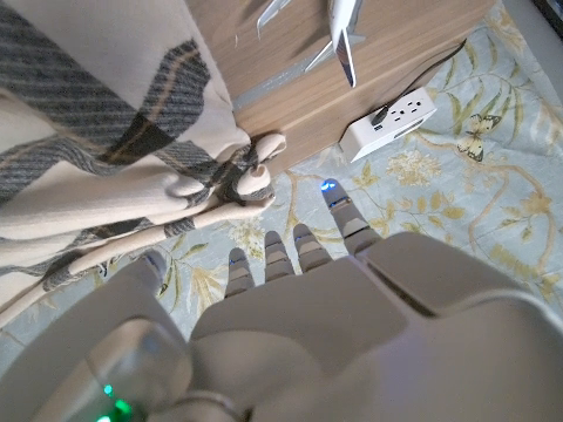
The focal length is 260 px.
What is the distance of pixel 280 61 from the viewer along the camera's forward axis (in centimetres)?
22.6

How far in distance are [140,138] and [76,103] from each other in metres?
0.048

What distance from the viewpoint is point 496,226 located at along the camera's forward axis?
50.8 centimetres

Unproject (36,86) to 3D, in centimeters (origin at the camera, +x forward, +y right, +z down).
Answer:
(10.6, -11.0, -5.1)

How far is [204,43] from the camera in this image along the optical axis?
16.8 cm

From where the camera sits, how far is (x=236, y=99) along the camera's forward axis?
240mm

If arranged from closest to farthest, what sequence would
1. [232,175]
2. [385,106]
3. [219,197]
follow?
[232,175], [219,197], [385,106]

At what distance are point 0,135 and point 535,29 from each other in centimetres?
187.8

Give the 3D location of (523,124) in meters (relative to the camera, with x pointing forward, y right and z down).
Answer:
(0.515, 0.421, -0.139)

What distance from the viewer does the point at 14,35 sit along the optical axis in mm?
92

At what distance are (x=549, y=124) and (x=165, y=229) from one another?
654 millimetres

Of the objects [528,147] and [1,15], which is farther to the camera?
[528,147]

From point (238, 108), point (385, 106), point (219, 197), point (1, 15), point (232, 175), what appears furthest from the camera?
point (385, 106)

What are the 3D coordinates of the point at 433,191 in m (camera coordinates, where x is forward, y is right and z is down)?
(0.520, 0.276, -0.032)

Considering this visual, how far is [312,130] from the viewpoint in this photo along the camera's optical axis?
1.343ft

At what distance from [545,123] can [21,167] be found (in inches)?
28.49

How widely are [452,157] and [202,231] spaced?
1.609 ft

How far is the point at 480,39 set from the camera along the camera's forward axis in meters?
0.523

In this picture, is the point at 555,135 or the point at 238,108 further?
the point at 555,135

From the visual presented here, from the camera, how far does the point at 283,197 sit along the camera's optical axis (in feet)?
1.676

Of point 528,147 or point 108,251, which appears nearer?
point 108,251

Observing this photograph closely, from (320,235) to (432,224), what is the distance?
0.649ft

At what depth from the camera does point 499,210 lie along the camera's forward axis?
1.676 feet
